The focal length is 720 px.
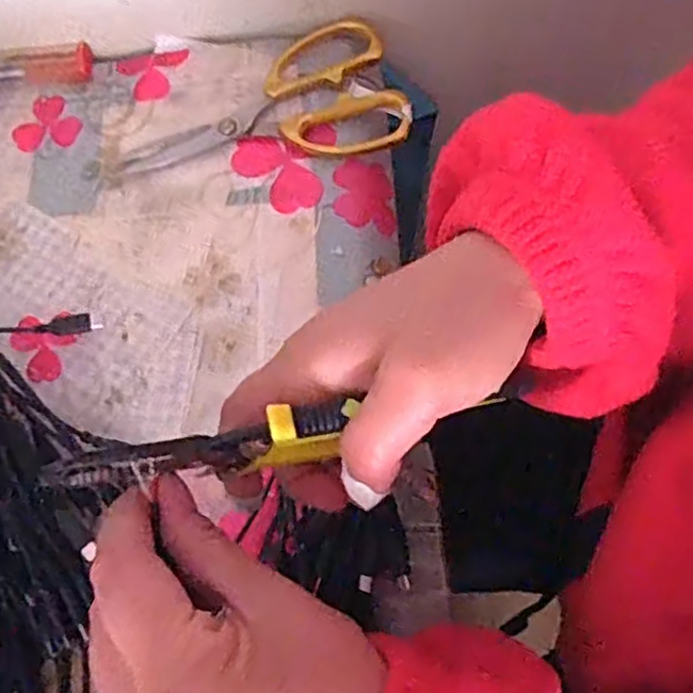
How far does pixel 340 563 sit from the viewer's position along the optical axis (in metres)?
0.332

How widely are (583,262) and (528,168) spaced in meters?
0.037

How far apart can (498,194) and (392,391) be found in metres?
0.079

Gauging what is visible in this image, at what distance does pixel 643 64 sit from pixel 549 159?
1.296 ft

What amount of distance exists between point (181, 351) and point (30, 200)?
0.469 ft

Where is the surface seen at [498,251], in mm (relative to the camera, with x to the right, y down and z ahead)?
(51, -32, 242)

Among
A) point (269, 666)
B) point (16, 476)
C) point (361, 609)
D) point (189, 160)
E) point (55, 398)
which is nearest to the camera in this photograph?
point (269, 666)

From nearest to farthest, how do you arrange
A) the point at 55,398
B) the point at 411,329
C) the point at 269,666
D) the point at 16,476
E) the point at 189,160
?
the point at 269,666 → the point at 411,329 → the point at 16,476 → the point at 55,398 → the point at 189,160

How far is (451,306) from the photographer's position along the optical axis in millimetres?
237

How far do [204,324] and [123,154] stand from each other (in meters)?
0.126

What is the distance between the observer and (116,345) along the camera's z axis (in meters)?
0.412

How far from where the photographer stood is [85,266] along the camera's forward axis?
16.97 inches

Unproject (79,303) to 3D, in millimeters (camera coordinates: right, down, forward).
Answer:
(-154, -24, 422)

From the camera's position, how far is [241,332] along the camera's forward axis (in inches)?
16.13

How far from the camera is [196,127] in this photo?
1.487 ft

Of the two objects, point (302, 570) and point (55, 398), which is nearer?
point (302, 570)

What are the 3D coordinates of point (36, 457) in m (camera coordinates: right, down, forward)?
(-0.156, 0.057, 0.364)

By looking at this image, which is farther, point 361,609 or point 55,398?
point 55,398

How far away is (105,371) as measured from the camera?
0.407m

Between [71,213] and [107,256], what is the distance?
3.9cm

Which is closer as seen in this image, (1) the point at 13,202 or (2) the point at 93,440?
(2) the point at 93,440

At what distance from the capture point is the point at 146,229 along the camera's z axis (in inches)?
17.12

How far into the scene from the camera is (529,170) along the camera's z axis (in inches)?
9.41
